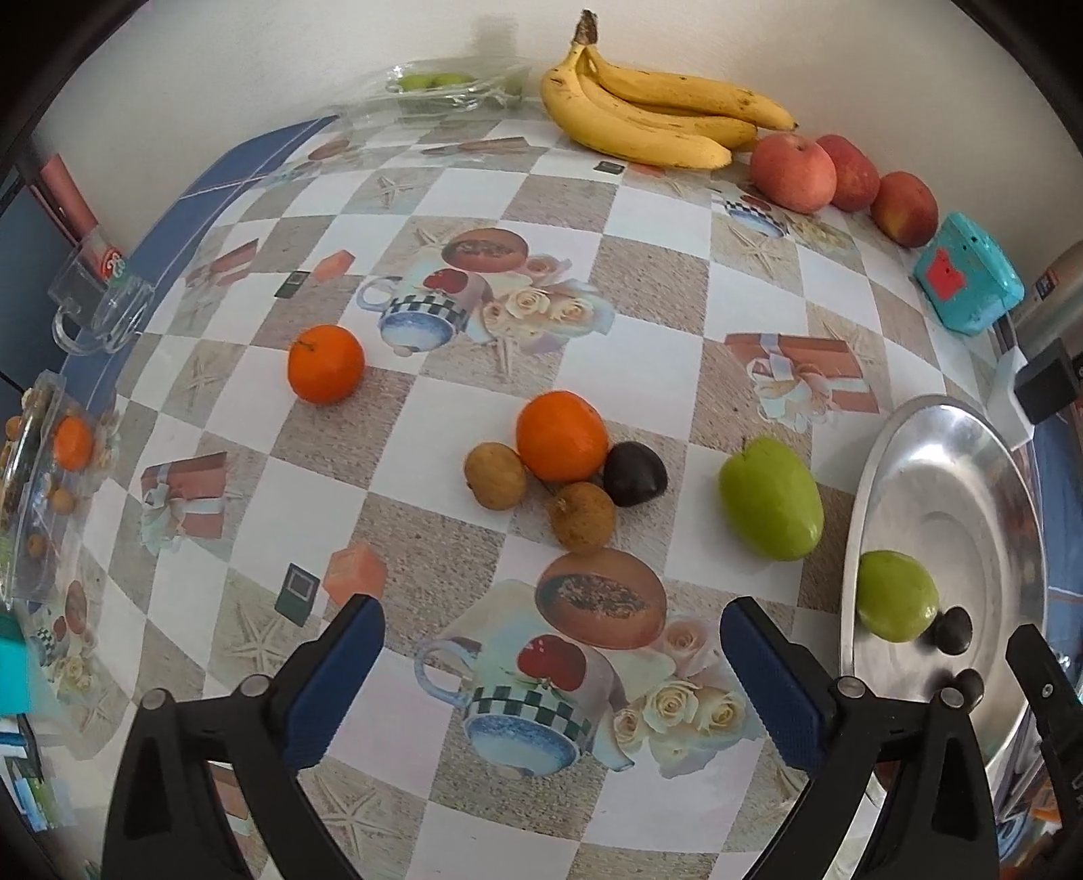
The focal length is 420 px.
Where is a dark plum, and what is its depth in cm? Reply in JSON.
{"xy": [635, 474], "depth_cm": 15.3}
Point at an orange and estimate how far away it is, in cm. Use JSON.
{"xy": [562, 437], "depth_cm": 14.7}
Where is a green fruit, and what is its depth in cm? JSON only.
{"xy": [770, 498], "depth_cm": 13.6}
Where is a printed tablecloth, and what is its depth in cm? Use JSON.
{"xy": [677, 285], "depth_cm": 20.5}
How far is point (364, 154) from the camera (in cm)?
27.1
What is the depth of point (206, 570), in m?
0.16
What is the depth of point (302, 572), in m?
0.16
